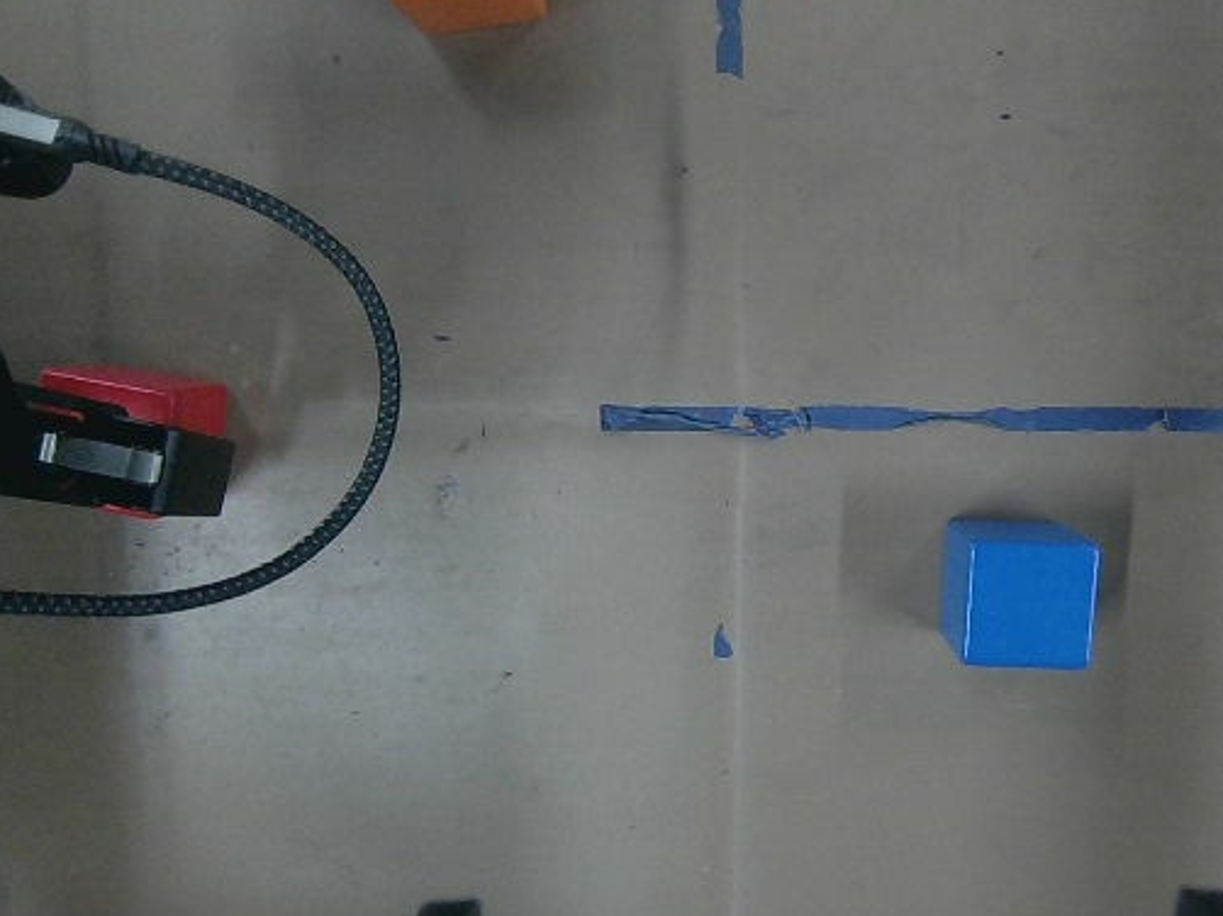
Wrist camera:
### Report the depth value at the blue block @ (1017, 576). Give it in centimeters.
42.0 centimeters.

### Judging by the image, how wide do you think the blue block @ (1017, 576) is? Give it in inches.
2.4 inches.

